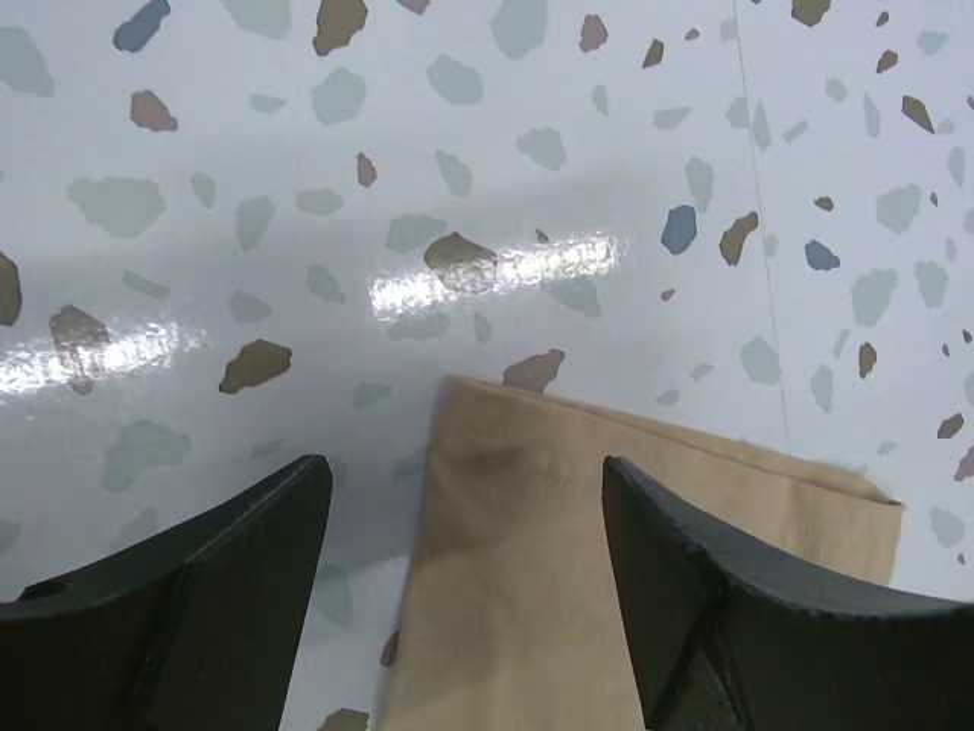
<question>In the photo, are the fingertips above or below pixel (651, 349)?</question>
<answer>Below.</answer>
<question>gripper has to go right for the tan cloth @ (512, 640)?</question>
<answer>Yes.</answer>
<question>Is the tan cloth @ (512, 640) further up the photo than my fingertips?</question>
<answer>No.</answer>
